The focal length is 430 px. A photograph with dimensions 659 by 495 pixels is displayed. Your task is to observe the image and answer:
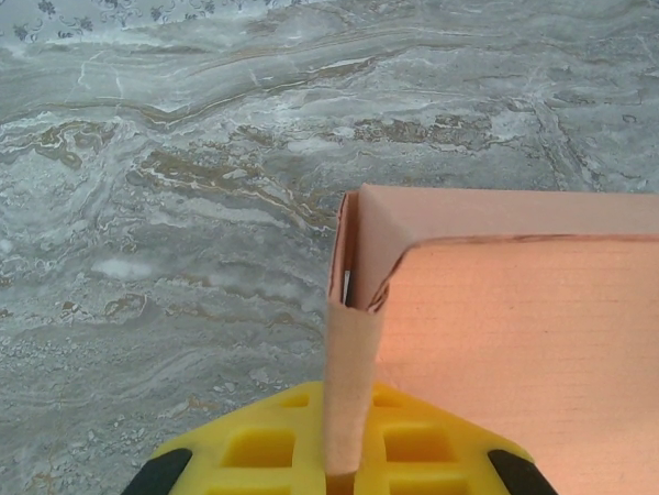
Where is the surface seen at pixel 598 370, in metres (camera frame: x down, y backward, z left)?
(0.030, -0.106, -0.067)

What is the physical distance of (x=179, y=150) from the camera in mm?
309

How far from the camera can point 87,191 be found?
280 mm

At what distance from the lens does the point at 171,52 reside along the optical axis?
14.77 inches

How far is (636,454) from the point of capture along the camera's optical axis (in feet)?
0.393

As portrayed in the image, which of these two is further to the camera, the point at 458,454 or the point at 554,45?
the point at 554,45

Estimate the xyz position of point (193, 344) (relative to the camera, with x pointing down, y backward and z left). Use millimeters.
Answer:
(52, -230, 72)

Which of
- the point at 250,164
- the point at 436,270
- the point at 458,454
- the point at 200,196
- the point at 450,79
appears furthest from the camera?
the point at 450,79

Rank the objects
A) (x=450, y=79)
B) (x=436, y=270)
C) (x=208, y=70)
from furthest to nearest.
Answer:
(x=450, y=79) > (x=208, y=70) > (x=436, y=270)

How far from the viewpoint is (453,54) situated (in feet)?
1.372

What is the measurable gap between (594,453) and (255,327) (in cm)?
16.7

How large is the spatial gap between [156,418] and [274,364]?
6.2cm

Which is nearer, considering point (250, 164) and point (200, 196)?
point (200, 196)

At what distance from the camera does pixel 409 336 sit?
0.097 meters

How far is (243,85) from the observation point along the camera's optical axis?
0.359 metres

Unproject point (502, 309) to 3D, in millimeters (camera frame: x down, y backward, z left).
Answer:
(14, -96, -39)

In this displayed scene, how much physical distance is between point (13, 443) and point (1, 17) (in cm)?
35.3

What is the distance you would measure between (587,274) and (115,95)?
35.4 cm

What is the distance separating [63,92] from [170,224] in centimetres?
16.2

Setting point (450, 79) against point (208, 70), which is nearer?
point (208, 70)

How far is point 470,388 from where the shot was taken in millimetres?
105

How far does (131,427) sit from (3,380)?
6.9 cm

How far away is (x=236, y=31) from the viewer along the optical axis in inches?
15.88
